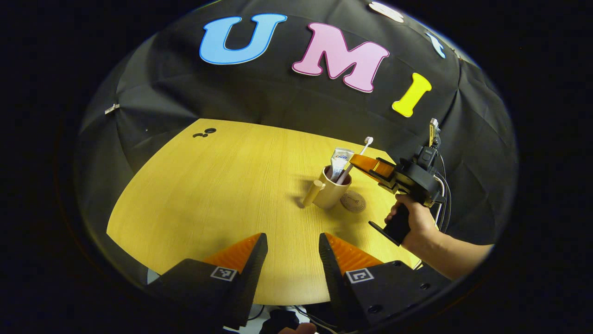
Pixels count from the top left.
1. Between pixel (x=260, y=150) and pixel (x=269, y=273), which is at greater depth? Reply in plain English.
The more distant is pixel (x=260, y=150).
2. Tell me how far into the scene pixel (x=285, y=187) sits, measured from the camera. Measure in centimeters. Reply in plain English.
That's 42.8cm.
3. Which sits in front relative to the camera, pixel (x=318, y=132) or pixel (x=356, y=234)? Reply in plain English.
Pixel (x=356, y=234) is closer.
